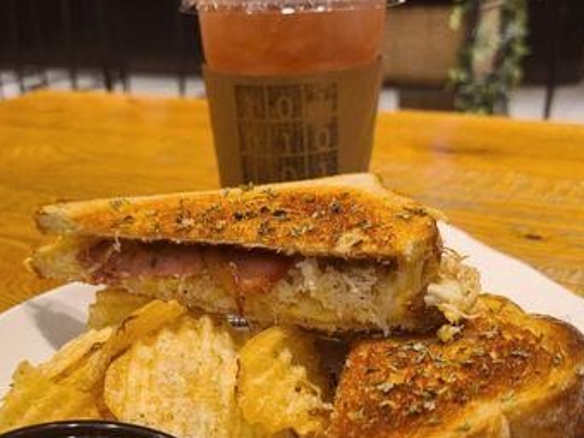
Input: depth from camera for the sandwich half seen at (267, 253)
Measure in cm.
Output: 37.7 cm.
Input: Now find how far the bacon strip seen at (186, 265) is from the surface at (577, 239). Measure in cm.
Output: 18.2 cm.
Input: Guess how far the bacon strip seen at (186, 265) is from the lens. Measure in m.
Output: 0.389 m.
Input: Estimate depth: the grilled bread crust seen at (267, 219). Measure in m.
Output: 0.384 m.
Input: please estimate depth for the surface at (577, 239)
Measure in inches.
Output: 18.9 in.
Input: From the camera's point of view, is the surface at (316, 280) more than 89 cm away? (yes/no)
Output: No.
